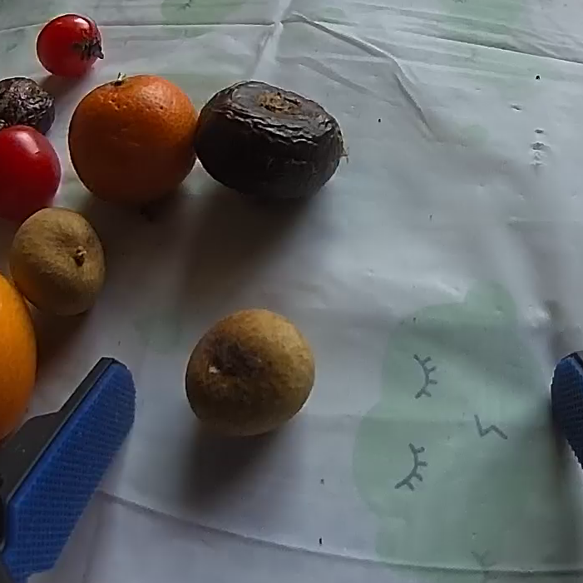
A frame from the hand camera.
If the robot picked up the small brown fruit at (253, 367) and carried it over to the dark fruit at (262, 138), would it move up or down in the image?

up

Can you tell me if the dark fruit at (262, 138) is narrow enough for a gripper that opens to 2 centimeters?

No

